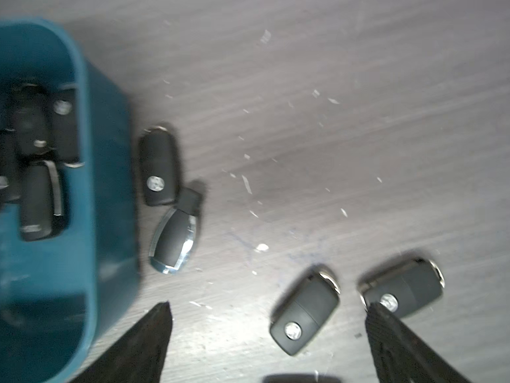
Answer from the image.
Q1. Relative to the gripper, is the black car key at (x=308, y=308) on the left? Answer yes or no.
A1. No

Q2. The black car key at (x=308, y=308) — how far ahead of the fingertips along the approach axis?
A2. 6.1 centimeters

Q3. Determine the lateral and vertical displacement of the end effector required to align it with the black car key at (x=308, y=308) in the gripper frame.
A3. Right 2.6 centimeters, then down 7.9 centimeters

